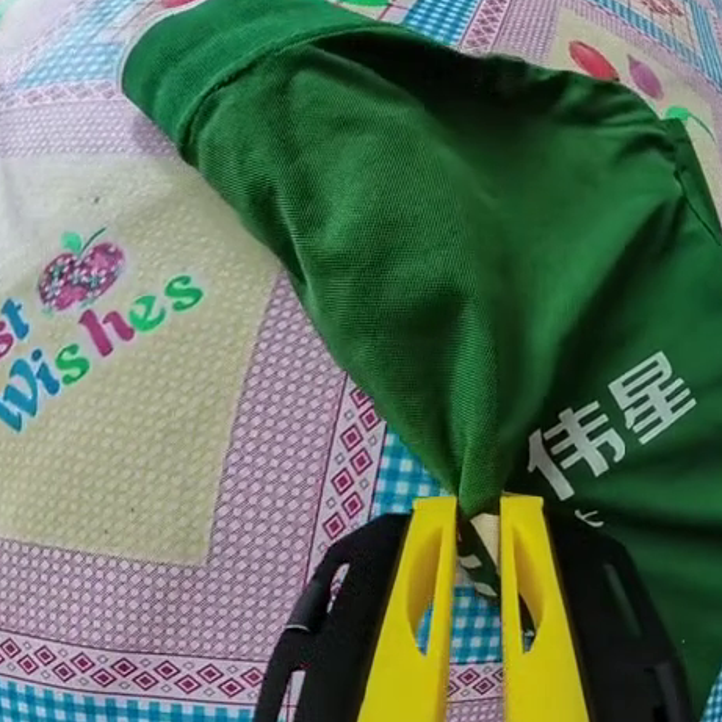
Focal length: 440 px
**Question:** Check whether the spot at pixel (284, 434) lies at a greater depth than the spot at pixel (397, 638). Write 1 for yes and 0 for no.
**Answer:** 1

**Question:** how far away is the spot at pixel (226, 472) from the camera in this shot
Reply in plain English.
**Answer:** Looks like 17.0 cm.

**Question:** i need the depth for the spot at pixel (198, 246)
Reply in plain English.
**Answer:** It's about 19.5 cm away.

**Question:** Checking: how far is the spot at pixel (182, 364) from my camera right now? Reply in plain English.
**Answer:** Roughly 17.9 cm from the viewpoint.

